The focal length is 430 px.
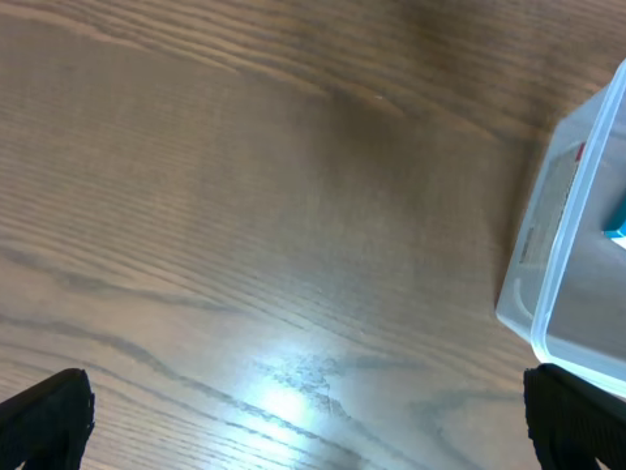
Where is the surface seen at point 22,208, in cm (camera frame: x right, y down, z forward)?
(-23.9, -2.2, 35.3)

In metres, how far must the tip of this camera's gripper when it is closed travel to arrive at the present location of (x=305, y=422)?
0.258

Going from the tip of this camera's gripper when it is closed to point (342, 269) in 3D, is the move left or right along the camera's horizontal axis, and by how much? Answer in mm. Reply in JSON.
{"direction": "right", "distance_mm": 22}

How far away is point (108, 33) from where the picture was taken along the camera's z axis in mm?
353

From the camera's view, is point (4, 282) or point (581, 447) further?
point (4, 282)

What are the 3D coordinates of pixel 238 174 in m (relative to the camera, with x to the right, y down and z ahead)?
(-0.059, -0.048, 0.339)

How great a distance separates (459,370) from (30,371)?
34.3 cm

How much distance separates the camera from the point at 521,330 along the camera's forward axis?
28.2 centimetres

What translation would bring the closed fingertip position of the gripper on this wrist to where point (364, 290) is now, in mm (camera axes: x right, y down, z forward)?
(39, 9, 233)

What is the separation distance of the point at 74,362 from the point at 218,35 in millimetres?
289

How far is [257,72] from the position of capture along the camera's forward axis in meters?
0.341

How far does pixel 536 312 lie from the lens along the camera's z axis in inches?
9.03

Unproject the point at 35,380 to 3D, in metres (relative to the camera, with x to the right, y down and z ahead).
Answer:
(-0.225, 0.118, 0.346)

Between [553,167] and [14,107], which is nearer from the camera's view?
[553,167]

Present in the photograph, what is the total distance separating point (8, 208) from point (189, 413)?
0.739ft

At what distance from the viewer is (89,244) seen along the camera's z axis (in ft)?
1.138

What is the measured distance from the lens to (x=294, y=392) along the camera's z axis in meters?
0.329

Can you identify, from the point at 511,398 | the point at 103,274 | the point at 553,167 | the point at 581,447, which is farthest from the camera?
the point at 103,274

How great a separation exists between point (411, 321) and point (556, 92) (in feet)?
0.689

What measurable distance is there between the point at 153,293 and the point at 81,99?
0.171 metres

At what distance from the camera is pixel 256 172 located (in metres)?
0.338

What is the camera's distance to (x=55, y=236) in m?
0.349

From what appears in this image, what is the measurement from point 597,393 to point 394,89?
294 mm

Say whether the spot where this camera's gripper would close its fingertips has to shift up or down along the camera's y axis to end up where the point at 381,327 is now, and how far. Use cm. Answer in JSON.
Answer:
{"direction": "down", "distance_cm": 3.7}

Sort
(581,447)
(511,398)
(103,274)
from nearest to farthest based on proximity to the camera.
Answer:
(581,447) < (511,398) < (103,274)

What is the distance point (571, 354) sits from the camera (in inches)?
12.16

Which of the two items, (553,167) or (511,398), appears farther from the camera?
(511,398)
